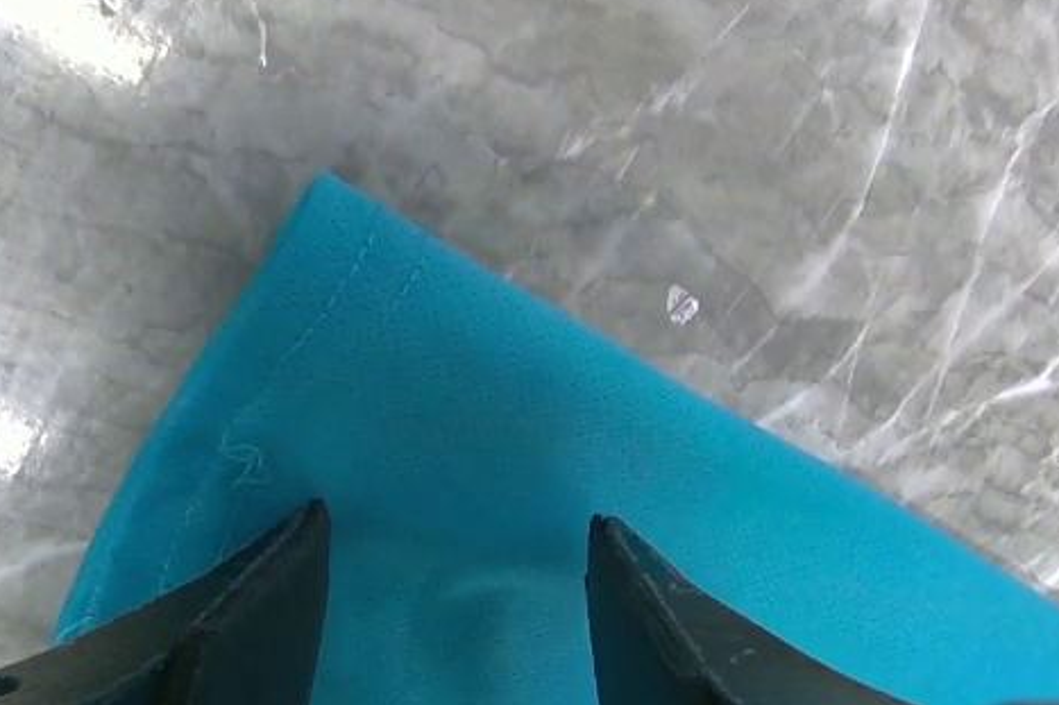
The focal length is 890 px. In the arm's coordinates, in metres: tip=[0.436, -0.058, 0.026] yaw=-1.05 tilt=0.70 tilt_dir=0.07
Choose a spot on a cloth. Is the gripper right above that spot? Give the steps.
Cloth: pixel (386, 384)
Where the gripper would land: (441, 513)
Gap right in the image ≈ -0.009 m
Gap up in the image ≈ 0.023 m
Image right, in the arm's axes = (cos(yaw), sin(yaw)) = (cos(-1.05), sin(-1.05)) = (0.498, -0.867)
Image up, in the arm's axes = (-sin(yaw), cos(yaw)) = (0.867, 0.498)
Move = gap right × image right + gap up × image up = -0.009 × (0.498, -0.867) + 0.023 × (0.867, 0.498) = (0.015, 0.019) m
Target = tip + move = (0.436, -0.058) + (0.015, 0.019) = (0.451, -0.039) m
Distance to move = √(0.015² + 0.019²) = 0.024 m
Lined up (within 0.02 m)? 0.024 ≥ 0.02, so no
